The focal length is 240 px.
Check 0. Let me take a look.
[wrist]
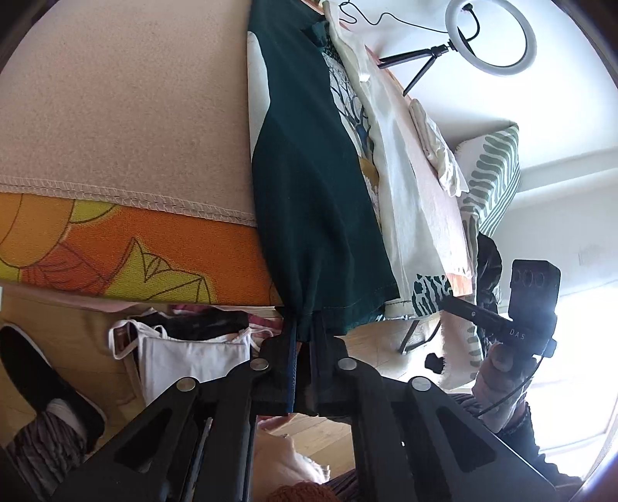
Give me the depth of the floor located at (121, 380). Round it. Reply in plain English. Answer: The distance from the camera to the floor located at (121, 380) is 28 centimeters.
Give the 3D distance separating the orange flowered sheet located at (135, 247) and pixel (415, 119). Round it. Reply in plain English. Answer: Taking depth into account, the orange flowered sheet located at (135, 247) and pixel (415, 119) are 59 centimeters apart.
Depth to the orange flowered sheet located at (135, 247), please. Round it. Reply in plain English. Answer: Looking through the camera, the orange flowered sheet located at (135, 247) is about 8 centimeters away.
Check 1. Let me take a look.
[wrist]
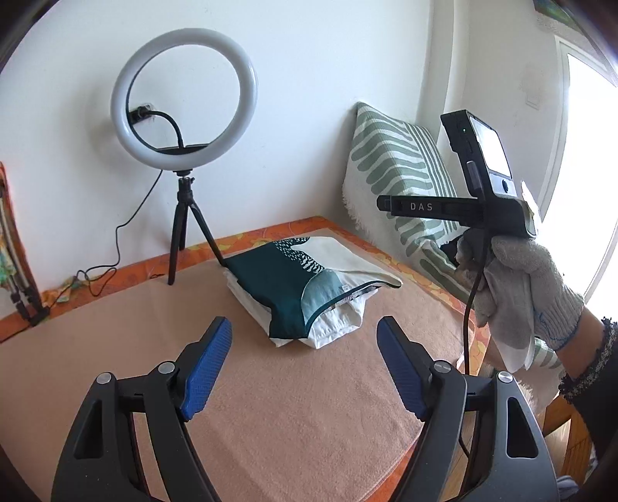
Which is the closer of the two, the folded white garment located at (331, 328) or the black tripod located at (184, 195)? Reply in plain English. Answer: Looking at the folded white garment located at (331, 328) and the black tripod located at (184, 195), the camera sits closer to the folded white garment.
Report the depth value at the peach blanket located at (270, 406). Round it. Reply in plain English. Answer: In camera coordinates, the peach blanket located at (270, 406) has a depth of 23 centimeters.
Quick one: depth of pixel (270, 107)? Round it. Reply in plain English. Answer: From where the picture was taken, pixel (270, 107) is about 54 centimeters away.
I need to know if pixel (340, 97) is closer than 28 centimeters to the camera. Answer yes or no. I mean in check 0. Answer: Yes.
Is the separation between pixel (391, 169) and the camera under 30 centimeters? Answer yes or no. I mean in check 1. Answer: No.
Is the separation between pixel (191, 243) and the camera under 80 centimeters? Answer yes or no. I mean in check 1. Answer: Yes.
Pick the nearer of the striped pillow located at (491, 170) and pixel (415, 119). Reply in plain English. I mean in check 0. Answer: In the comparison between the striped pillow located at (491, 170) and pixel (415, 119), the closer to the camera is pixel (415, 119).
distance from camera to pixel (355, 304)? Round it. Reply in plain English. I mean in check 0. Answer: The z-distance from the camera to pixel (355, 304) is 15 centimeters.
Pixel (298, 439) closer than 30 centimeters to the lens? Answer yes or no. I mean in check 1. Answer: Yes.
